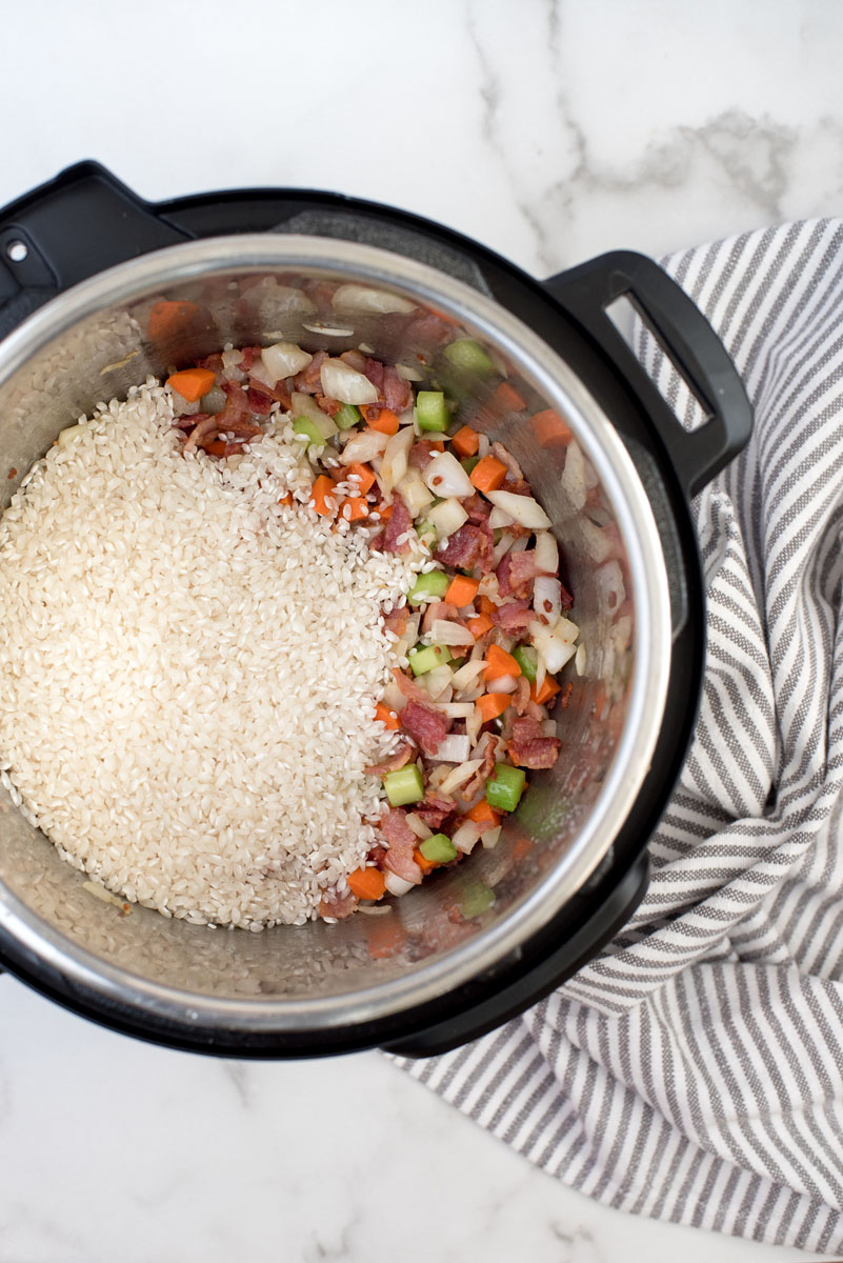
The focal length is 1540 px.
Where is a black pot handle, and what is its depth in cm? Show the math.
Position in the image: (676, 343)
Edge pixels: (597, 258), (730, 457)
Size in the image = sqrt((730 - 597)^2 + (457 - 258)^2) = 239 px
Actual size ≈ 7.3 cm
Distance from the camera = focal length * actual size / size in the image = 1540 * 7.3 / 239 = 47.0 cm
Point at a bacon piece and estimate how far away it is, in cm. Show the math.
Position in the image: (400, 846)
Edge pixels: (392, 808), (414, 884)
Size in the image = sqrt((414 - 392)^2 + (884 - 808)^2) = 79 px
Actual size ≈ 2.8 cm
Distance from the camera = focal length * actual size / size in the image = 1540 * 2.8 / 79 = 54.6 cm
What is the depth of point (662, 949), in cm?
54.4
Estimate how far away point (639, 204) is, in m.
0.593
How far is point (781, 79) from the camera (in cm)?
59.6
